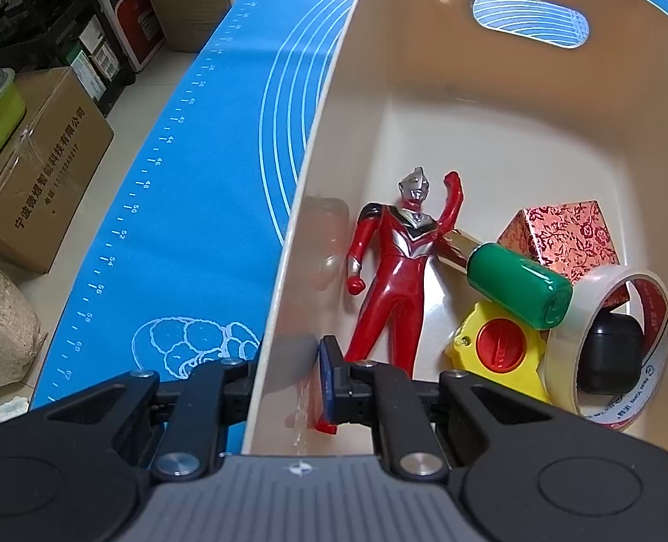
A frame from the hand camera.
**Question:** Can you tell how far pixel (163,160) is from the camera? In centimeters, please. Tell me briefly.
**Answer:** I'd estimate 25.9 cm.

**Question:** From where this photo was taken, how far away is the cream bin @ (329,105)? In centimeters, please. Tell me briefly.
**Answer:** Roughly 12.5 cm from the viewpoint.

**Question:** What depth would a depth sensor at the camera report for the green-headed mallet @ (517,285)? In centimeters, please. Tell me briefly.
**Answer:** Around 16.7 cm.

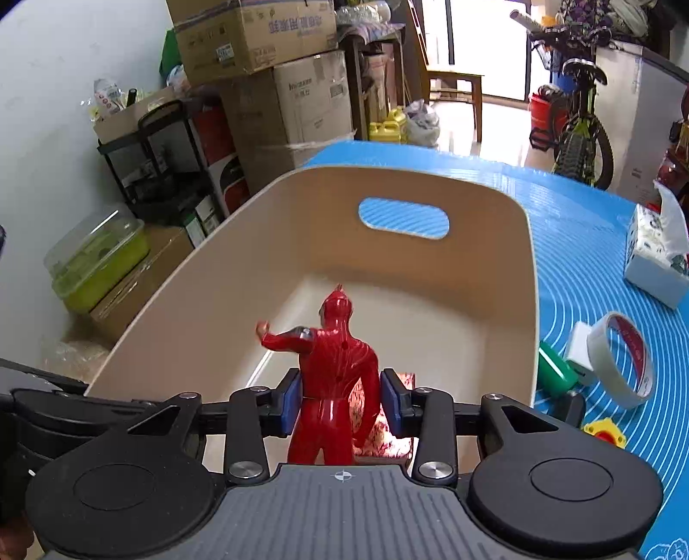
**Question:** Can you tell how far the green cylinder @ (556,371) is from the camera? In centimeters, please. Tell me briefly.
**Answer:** I'd estimate 20.9 cm.

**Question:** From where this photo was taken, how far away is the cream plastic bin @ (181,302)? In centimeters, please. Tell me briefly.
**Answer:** Roughly 19.0 cm from the viewpoint.

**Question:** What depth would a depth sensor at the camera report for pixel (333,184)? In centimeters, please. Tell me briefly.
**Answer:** Around 26.6 cm.

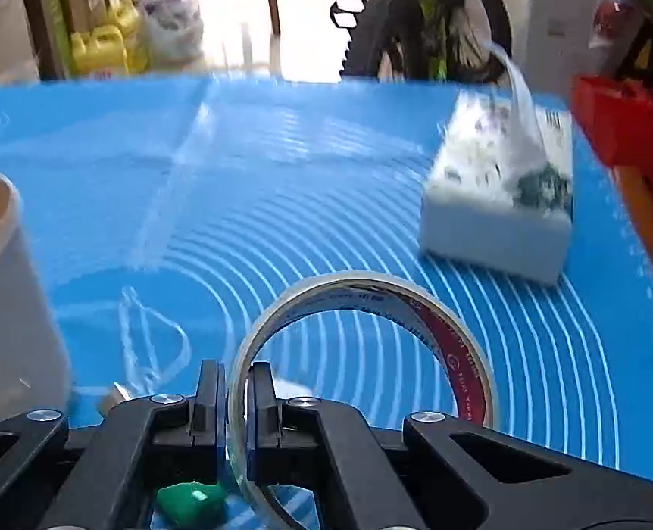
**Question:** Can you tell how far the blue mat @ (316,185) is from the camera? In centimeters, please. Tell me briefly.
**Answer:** I'd estimate 40.3 cm.

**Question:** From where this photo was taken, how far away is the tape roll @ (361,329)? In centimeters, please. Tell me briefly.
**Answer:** Roughly 30.4 cm from the viewpoint.

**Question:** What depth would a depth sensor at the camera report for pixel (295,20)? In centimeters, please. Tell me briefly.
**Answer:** Around 195.0 cm.

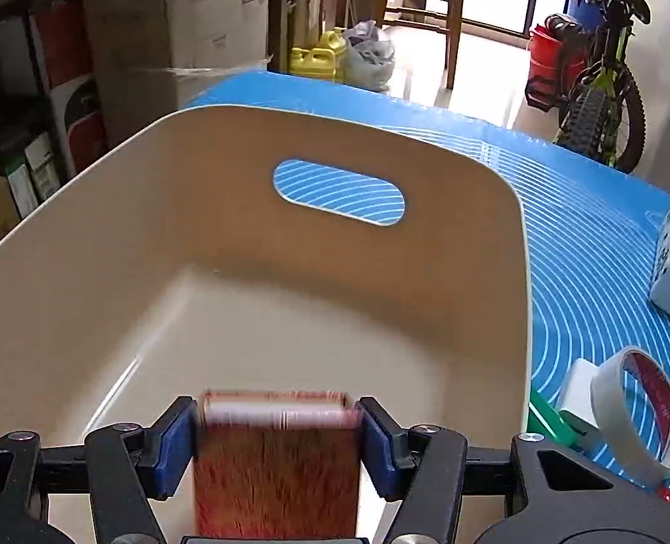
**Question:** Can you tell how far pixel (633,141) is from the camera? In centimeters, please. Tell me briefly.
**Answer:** I'd estimate 120.5 cm.

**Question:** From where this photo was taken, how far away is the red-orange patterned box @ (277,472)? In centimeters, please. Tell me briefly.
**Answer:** Roughly 11.3 cm from the viewpoint.

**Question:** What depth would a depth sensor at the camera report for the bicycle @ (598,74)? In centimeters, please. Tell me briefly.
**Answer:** Around 82.7 cm.

